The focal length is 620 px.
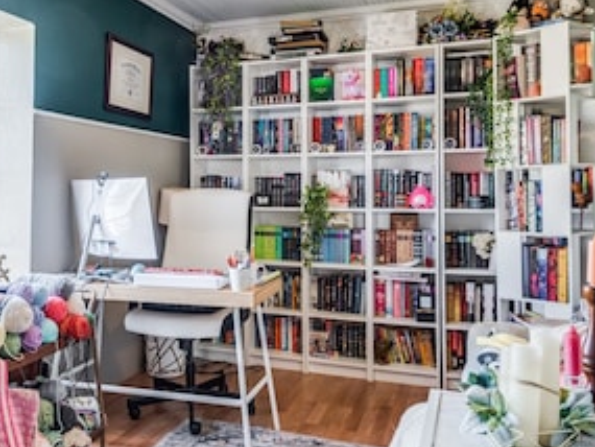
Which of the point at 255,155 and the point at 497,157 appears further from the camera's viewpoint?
the point at 255,155

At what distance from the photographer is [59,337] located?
2359 millimetres

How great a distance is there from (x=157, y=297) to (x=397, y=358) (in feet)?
6.47

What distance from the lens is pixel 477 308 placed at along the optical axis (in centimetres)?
401

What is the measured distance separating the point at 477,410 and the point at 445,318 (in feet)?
8.77

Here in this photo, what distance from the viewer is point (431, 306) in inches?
160

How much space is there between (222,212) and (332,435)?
1.34 m

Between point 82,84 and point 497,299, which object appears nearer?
point 82,84

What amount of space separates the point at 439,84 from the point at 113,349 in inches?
101

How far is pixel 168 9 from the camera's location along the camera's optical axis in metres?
4.02

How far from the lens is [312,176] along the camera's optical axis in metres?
4.33

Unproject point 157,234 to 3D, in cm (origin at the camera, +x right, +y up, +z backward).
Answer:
(-95, -7, -405)

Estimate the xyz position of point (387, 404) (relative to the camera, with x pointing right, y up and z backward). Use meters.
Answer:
(0.48, -1.01, -3.67)

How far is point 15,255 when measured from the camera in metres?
2.80

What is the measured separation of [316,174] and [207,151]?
79 centimetres

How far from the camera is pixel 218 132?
435cm

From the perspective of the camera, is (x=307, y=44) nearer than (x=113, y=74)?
No

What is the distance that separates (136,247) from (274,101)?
5.60ft

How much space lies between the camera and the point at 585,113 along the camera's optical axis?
3.45 meters

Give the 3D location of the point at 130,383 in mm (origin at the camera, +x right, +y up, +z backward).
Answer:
(-1047, -984, -3768)

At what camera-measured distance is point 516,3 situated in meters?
3.93
